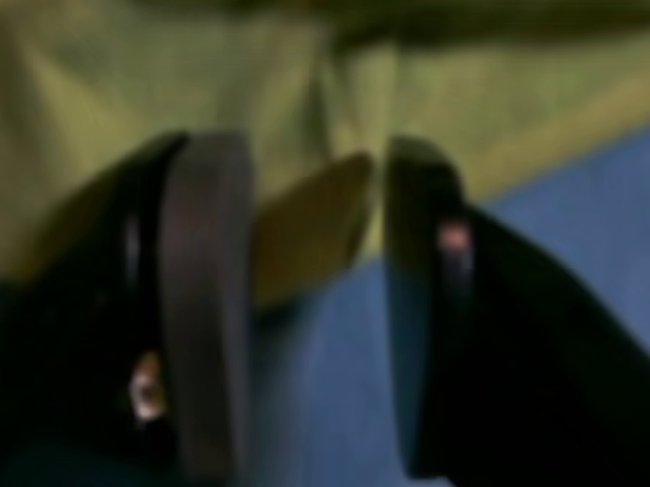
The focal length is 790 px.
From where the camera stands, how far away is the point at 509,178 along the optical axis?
0.116 metres

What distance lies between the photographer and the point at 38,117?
0.362ft

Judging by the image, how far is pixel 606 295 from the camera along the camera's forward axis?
13.0 cm

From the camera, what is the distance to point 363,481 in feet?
0.434

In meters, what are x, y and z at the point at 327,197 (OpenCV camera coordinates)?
(0.000, -0.007, 0.114)

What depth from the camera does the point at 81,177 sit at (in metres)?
0.112

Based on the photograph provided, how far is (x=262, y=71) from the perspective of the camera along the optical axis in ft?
0.376

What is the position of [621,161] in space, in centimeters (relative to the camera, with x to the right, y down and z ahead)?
(4.6, -1.3, 12.5)

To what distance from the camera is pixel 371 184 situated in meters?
0.114

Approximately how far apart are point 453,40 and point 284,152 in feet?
0.096

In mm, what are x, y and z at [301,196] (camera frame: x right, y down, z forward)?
(-4, -7, 114)

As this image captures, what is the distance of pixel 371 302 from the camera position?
0.130 meters

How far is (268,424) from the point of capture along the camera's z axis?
0.132 meters
